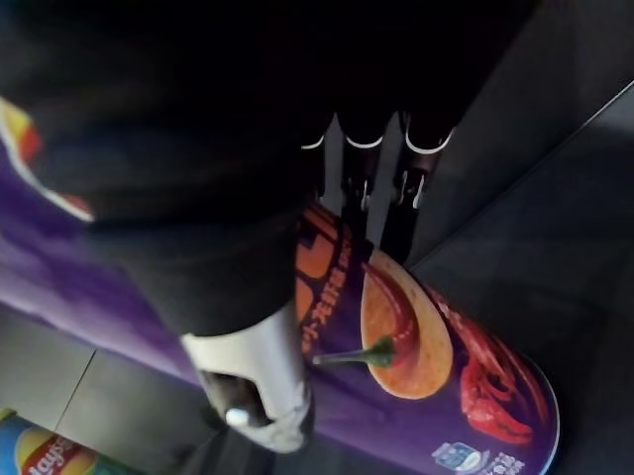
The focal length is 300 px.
The spot at (x=296, y=401) — depth? Round it.
Around 7 cm
how far is the spot at (x=287, y=338) from the spot at (x=436, y=385) in real life
Round it.
Around 6 cm
Compute the depth of the spot at (x=287, y=338) in camera coordinates. Round it.
Around 7 cm
What is the depth value of the spot at (x=93, y=21)? Round it.
Around 3 cm
